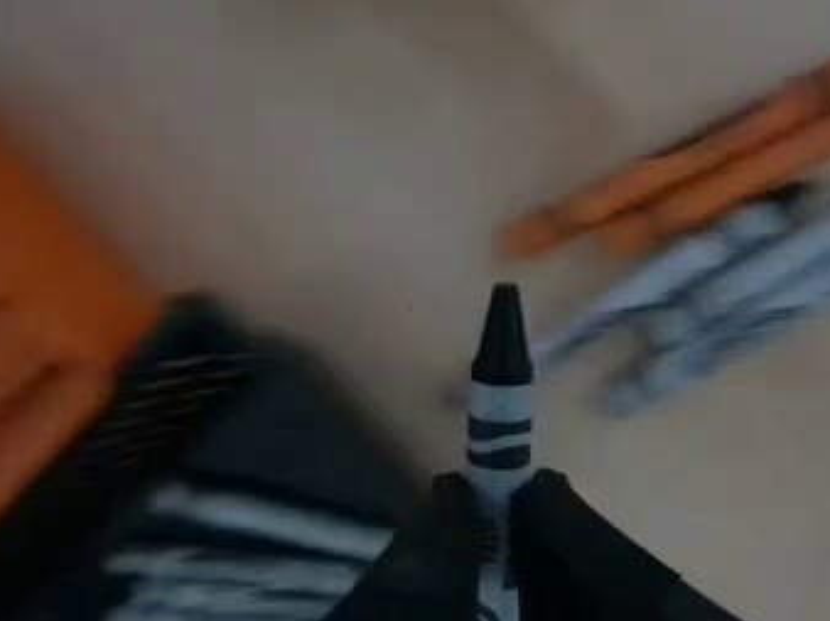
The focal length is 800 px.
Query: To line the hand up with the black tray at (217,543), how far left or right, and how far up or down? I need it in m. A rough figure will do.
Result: Adjust 0.06 metres left and 0.06 metres down.
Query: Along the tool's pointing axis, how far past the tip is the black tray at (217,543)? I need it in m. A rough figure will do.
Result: 0.08 metres more.
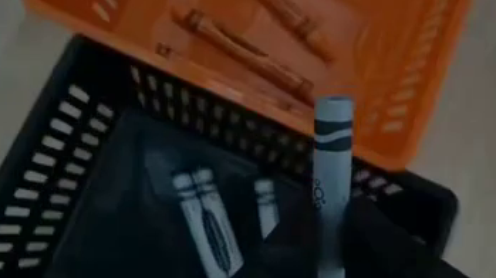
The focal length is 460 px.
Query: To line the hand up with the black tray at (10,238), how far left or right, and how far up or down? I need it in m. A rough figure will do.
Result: Adjust 0.11 metres left and 0.03 metres down.
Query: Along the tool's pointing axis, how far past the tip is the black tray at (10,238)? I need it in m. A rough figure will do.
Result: 0.04 metres more.
